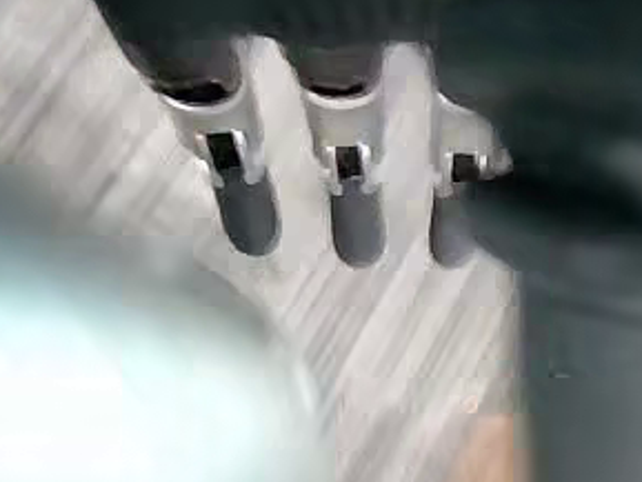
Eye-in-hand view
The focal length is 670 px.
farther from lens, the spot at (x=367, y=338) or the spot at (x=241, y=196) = the spot at (x=367, y=338)
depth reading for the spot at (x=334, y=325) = 60.5 centimeters
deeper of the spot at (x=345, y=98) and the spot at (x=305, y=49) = the spot at (x=345, y=98)
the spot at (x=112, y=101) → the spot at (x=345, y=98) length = 48.3 centimeters
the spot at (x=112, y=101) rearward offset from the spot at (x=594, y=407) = 52.7 centimeters
